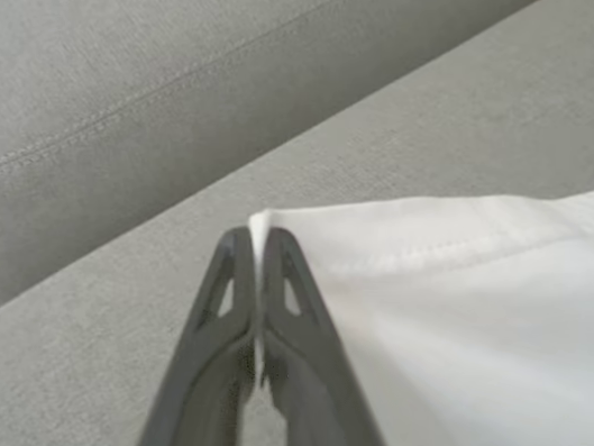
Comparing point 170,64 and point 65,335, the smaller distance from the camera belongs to point 65,335.
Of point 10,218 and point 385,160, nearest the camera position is point 385,160.
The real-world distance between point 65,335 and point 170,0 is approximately 26 cm.
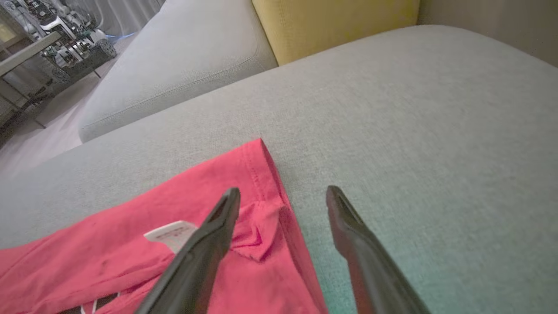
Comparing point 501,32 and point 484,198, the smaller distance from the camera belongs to point 484,198.
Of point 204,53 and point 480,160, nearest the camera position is point 480,160.
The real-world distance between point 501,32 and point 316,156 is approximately 36 cm.
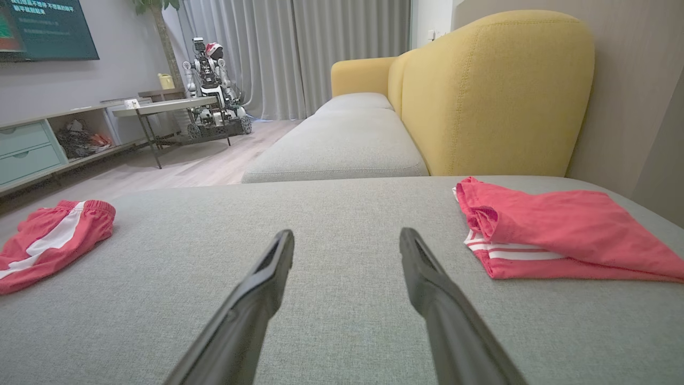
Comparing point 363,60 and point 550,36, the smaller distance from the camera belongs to point 550,36.
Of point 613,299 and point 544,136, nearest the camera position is point 613,299.
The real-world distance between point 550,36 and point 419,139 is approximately 47 cm.
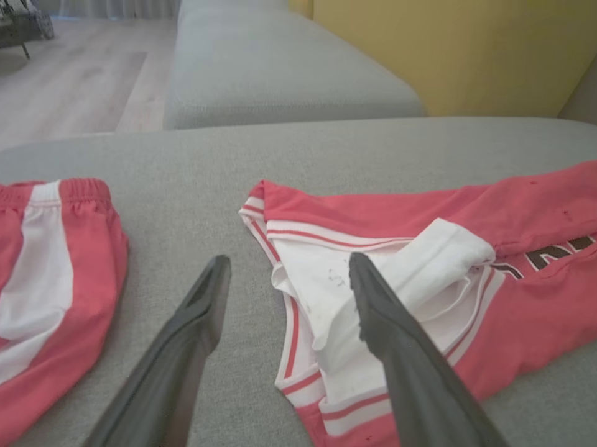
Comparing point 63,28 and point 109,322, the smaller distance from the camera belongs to point 109,322.
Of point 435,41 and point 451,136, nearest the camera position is point 451,136.
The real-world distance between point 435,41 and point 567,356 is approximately 69 cm.
